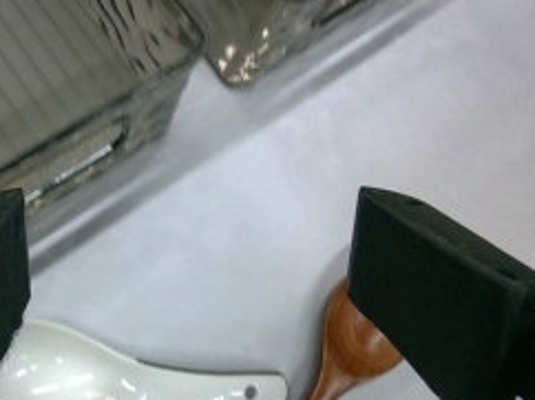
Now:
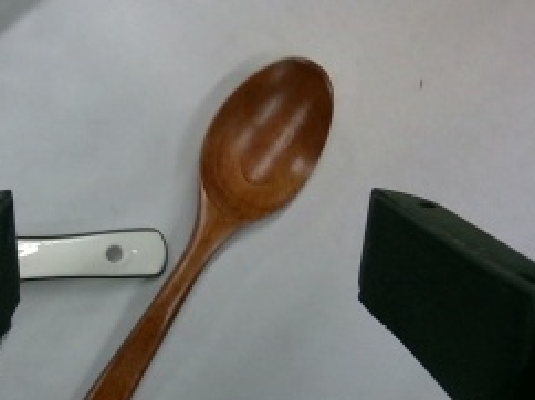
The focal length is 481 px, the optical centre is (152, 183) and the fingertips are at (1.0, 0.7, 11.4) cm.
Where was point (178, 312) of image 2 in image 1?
out of view
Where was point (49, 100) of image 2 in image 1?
[202, 247]
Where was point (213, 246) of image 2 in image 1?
[329, 396]
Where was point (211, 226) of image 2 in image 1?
[328, 377]
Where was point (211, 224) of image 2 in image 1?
[329, 375]
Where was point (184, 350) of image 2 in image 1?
out of view
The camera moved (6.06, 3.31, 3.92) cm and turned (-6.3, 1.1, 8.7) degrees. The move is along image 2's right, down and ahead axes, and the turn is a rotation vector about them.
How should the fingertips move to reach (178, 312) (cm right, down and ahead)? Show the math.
In image 1: out of view, so can't triangulate
Estimated depth ≈ 17.0 cm
Right of the camera = (x - centre x) * depth / focal length = (178 - 152) * 17.0 / 481 = 0.9 cm
Down from the camera = (y - centre y) * depth / focal length = (312 - 183) * 17.0 / 481 = 4.6 cm
From the fingertips = (right, down, depth) - fingertips = (0.9, 4.6, 17.0) - (1.0, 0.7, 11.4) = (-0.1, 3.9, 5.6) cm
Is that point where the fingertips would close? no
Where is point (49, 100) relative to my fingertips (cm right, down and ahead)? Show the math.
In image 1: (202, 247)
Lens distortion: small
With the camera's turn undone = (202, 247) rotated by (6.3, -1.1, -8.7) degrees = (197, 186)
Disparity in x = 197 - 49 = 148 px
Pixels from centre = 197 - 152 = 45 px
Depth = (focal length * move right - pixels from centre * move ahead) / disparity = (481 * 6.06 - 45 * 3.92) / 148 = (2914.86 - 176.4) / 148 = 2738.46 / 148 = 18.5 cm
Right of the camera = (x - centre x) * depth / focal length = (49 - 152) * 18.5 / 481 = -4.0 cm
Down from the camera = (y - centre y) * depth / focal length = (100 - 183) * 18.5 / 481 = -3.2 cm
From the fingertips = (right, down, depth) - fingertips = (-4.0, -3.2, 18.5) - (1.0, 0.7, 11.4) = (-5.0, -3.9, 7.1) cm
Is that point where the fingertips would close? no
